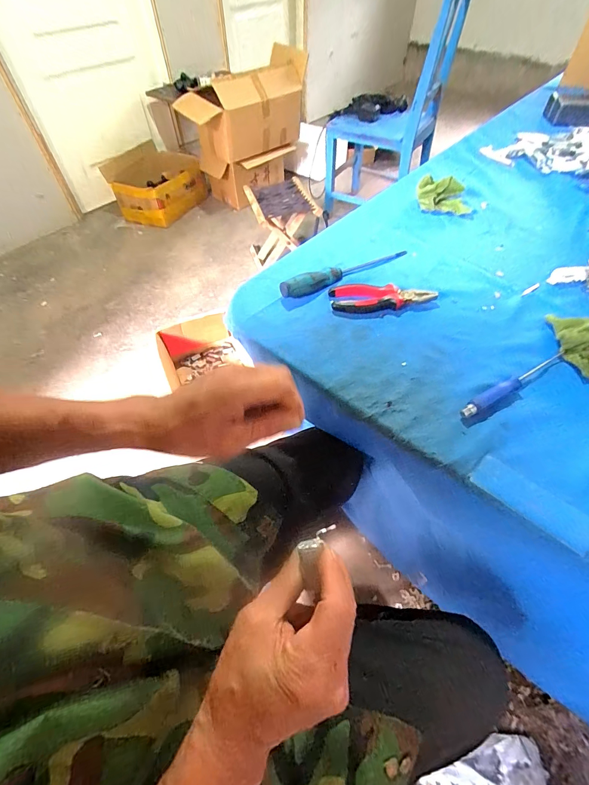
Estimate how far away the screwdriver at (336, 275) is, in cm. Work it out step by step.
Edges: (279, 287), (407, 252)
Actual span across the view ≈ 21.9 cm
Span in the image = √((407 − 279)² + (287 − 252)²) = 133 px
Focal length ≈ 350 px
Depth = focal length × actual span / span in the image = 350 × 21.9 / 133 = 57.6 cm
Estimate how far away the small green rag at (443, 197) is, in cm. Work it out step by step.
Edges: (419, 206), (468, 206)
Actual span across the view ≈ 10.1 cm
Span in the image = 468 − 419 = 49 px
Depth = focal length × actual span / span in the image = 350 × 10.1 / 49 = 72.1 cm
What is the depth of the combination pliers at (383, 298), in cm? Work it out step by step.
Edges: (329, 298), (438, 296)
Actual span across the view ≈ 17.0 cm
Span in the image = √((438 − 329)² + (298 − 296)²) = 109 px
Depth = focal length × actual span / span in the image = 350 × 17.0 / 109 = 54.6 cm
